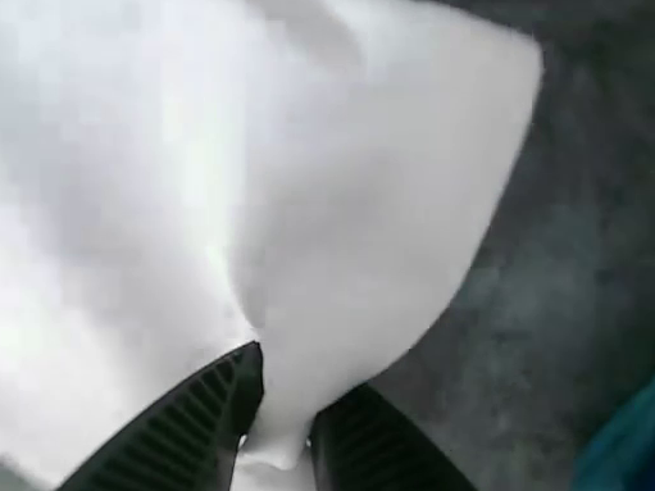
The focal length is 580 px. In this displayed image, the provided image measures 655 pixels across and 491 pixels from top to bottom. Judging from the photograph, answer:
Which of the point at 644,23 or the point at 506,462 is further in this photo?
the point at 506,462

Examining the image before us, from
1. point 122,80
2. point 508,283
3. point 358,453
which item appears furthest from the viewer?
point 508,283

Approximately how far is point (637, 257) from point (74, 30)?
5.08 inches

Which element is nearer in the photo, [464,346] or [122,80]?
[122,80]

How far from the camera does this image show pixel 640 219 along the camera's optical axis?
0.129 metres

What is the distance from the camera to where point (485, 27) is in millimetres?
108

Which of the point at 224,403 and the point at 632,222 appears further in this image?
the point at 632,222

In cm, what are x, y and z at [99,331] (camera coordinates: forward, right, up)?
(14.1, -5.6, -2.1)

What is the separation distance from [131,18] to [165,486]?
3.32 inches

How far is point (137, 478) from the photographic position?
0.087 m

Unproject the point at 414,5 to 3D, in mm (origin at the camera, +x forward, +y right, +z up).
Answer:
(107, 16, 43)

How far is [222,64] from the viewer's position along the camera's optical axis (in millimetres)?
111

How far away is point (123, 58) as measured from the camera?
0.115 m

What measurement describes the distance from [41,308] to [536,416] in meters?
0.133

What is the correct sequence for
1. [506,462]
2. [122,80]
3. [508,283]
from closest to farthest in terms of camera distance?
[122,80] → [508,283] → [506,462]

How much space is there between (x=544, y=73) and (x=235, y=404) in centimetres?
8.7

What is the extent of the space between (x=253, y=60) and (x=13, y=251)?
2.81 inches

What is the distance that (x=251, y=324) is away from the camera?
13.6 cm

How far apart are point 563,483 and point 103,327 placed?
0.140 metres

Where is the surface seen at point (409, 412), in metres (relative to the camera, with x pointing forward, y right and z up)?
(0.161, 0.023, -0.047)

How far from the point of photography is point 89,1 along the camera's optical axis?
0.109 metres

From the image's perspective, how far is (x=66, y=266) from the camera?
0.133m

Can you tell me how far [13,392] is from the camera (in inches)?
5.77
